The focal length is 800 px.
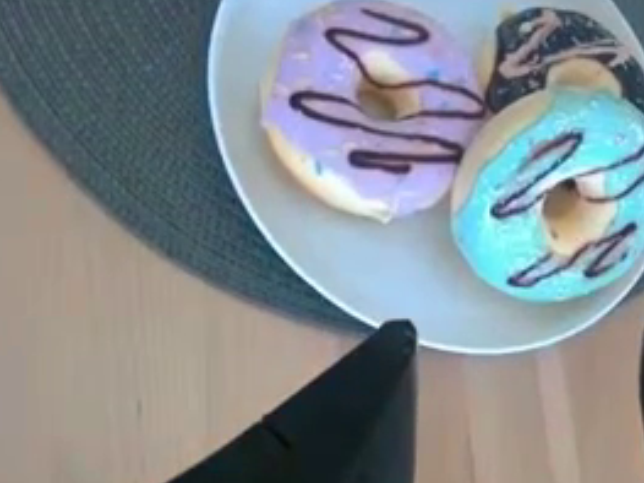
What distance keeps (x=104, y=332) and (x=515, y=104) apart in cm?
15.9

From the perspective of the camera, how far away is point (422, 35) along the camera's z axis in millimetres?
299

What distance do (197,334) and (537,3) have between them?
20.4cm

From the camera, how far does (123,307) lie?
0.280 metres

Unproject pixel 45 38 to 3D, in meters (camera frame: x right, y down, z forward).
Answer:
(-0.094, -0.071, 0.299)

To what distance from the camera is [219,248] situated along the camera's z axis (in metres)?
0.292

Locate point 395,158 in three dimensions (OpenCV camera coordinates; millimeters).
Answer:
(27, -29, 283)

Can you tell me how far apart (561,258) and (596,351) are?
0.058m

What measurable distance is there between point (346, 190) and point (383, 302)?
0.139 feet

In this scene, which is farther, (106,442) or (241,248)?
(241,248)

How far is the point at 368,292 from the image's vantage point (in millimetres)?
286

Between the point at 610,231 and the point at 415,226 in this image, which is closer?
the point at 610,231

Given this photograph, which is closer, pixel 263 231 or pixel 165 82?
pixel 263 231

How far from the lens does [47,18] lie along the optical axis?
0.987ft

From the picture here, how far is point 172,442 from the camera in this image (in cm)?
27.0

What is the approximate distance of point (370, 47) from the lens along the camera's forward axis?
0.292 meters

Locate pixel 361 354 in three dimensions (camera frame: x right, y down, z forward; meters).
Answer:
(0.005, 0.013, 0.095)

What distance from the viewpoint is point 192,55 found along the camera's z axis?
1.016 ft

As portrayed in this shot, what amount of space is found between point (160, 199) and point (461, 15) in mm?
151

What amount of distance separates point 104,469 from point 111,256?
69mm

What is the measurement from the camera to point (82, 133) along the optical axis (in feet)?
0.958
